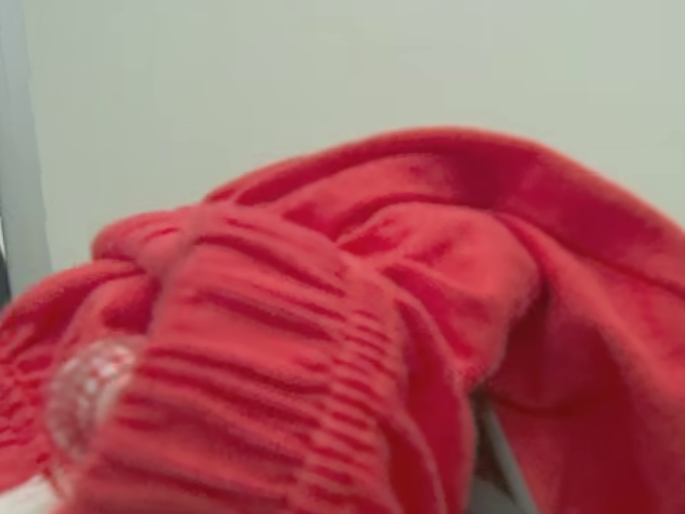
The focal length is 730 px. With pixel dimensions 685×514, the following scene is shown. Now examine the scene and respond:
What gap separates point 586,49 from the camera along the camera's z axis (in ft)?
3.144

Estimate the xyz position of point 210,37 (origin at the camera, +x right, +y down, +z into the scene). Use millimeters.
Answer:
(-127, -211, 739)

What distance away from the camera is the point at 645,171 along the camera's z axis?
102.2 cm

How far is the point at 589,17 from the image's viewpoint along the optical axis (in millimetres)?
957

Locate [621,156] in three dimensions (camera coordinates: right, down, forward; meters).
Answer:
(0.387, -0.139, 0.998)

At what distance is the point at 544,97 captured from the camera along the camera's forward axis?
93.0cm

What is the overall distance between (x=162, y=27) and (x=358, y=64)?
8.22 inches

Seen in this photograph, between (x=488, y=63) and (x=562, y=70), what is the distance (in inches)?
4.73

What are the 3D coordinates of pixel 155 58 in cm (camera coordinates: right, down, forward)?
(-17.5, -18.5, 71.8)

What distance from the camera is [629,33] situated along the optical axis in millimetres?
993

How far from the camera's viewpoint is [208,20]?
0.736 metres

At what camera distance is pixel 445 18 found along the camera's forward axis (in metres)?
0.856

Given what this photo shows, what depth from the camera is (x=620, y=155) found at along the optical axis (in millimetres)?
998

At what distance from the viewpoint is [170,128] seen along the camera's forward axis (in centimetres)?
72.9

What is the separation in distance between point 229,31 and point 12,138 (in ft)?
0.747
